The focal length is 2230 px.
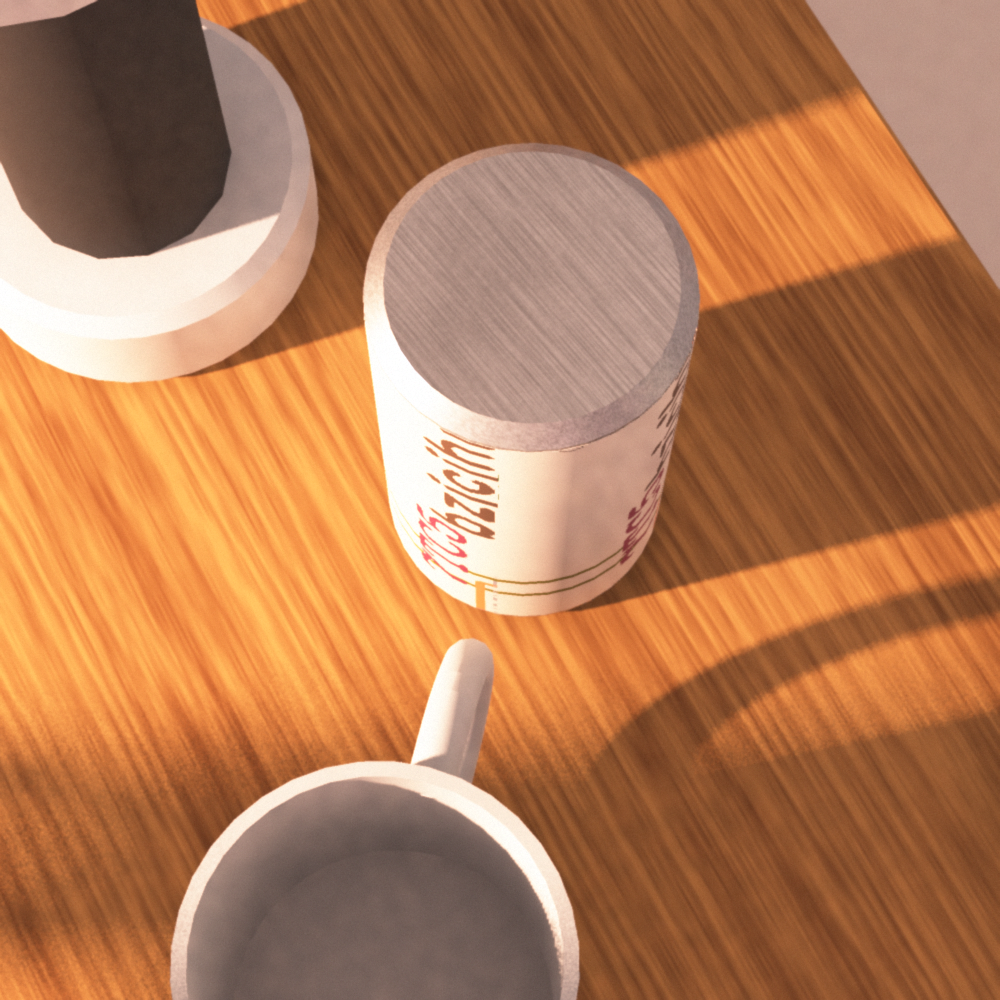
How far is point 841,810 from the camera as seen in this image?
52.3 centimetres

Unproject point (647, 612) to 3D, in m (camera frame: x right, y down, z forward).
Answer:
(0.036, 0.027, 0.538)

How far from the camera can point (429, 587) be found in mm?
540

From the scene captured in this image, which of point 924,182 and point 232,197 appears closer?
point 232,197

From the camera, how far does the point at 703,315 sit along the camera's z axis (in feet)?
1.851

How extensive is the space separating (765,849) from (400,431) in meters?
0.142

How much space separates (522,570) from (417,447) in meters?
0.059

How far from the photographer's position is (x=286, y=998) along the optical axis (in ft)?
1.654

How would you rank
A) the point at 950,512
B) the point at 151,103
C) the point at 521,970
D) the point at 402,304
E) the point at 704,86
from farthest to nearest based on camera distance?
1. the point at 704,86
2. the point at 950,512
3. the point at 521,970
4. the point at 151,103
5. the point at 402,304

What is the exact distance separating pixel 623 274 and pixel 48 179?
0.465 feet

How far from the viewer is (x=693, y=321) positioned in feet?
1.424

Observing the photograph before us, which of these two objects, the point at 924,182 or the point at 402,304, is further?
the point at 924,182

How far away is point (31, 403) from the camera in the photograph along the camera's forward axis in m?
0.556

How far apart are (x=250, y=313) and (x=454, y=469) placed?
0.117 meters

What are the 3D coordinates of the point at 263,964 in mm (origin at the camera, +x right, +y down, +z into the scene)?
(-54, 106, 507)

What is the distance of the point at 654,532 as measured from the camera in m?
0.545

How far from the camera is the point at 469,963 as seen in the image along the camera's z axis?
50.7 cm
